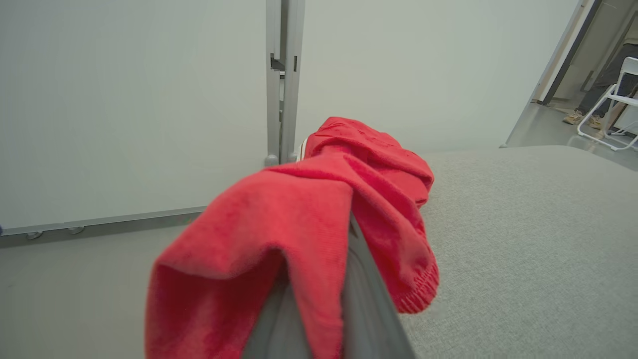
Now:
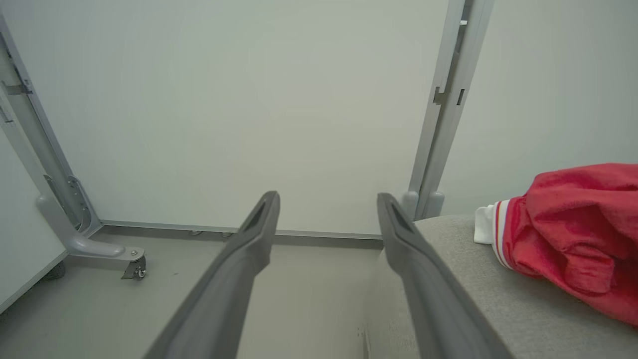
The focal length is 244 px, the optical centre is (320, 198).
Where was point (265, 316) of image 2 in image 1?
[135, 299]
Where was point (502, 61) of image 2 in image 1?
[324, 32]
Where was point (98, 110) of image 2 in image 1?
out of view
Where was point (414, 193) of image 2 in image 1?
[273, 156]
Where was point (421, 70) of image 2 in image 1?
[254, 37]
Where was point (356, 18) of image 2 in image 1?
out of view
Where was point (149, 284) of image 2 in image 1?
out of view
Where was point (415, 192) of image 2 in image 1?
[274, 155]
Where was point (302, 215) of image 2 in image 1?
[164, 191]
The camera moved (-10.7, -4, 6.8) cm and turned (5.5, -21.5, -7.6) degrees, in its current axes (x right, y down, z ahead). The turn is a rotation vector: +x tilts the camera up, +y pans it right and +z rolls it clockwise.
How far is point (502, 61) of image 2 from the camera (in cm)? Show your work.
In image 1: (324, 32)
Lens distortion: too large to triangulate
Depth by eye ~ 49.7 cm
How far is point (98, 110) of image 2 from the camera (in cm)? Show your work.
In image 1: out of view, so can't triangulate
Depth by eye ~ 60.6 cm
